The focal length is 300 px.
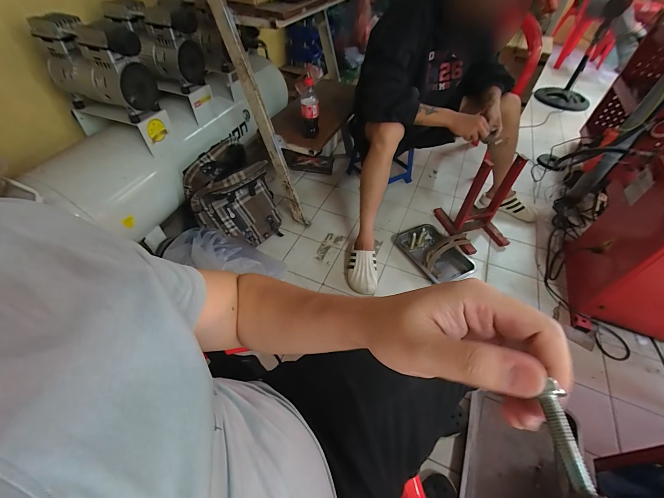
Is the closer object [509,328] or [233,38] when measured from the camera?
[509,328]

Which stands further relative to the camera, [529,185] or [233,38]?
[529,185]

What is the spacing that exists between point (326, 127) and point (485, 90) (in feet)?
2.011

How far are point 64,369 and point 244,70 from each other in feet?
3.124

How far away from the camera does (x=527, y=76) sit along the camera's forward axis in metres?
1.239

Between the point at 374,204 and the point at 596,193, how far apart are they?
113.0 cm

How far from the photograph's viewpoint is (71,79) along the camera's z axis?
0.774m

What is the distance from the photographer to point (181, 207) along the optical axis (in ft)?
3.504

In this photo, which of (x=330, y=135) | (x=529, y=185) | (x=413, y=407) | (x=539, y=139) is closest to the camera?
(x=413, y=407)

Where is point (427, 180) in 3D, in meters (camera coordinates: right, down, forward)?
(0.501, -0.360, 1.565)

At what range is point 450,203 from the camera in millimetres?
1464

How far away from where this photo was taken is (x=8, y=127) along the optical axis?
0.770 metres

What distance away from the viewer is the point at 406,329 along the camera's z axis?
17.1 centimetres

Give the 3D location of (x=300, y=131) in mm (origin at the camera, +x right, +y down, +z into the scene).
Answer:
(-114, -420, 1066)

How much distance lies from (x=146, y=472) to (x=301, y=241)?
1118 mm

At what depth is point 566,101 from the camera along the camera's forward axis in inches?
79.26

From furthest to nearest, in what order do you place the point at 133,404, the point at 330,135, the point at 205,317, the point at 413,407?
the point at 330,135 → the point at 413,407 → the point at 205,317 → the point at 133,404

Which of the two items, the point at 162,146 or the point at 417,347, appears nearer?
the point at 417,347

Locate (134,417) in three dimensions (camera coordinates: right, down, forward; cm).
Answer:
(-11.6, 9.9, 17.5)

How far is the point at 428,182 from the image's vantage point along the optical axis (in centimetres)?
155.4

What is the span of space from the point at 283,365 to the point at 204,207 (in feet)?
2.598

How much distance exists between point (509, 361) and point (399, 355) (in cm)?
5.7

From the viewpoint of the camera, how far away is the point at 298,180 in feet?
5.011
